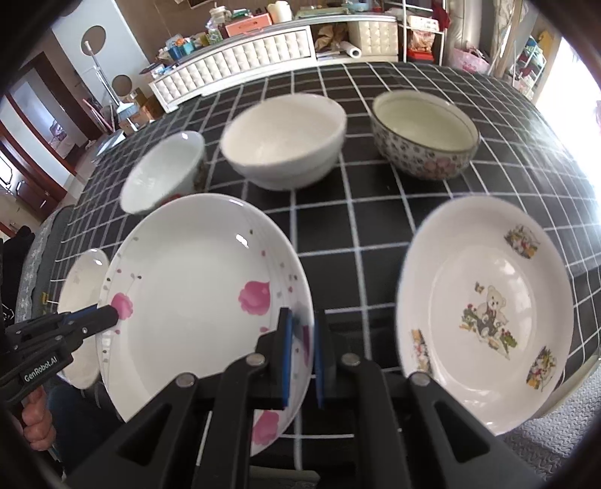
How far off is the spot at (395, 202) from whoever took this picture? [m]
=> 0.188 m
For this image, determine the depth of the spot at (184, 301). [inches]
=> 5.9 in
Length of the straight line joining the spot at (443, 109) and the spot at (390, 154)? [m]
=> 0.097 m
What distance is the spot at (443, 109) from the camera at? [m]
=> 0.168 m
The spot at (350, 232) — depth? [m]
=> 0.184 m
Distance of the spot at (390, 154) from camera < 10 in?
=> yes
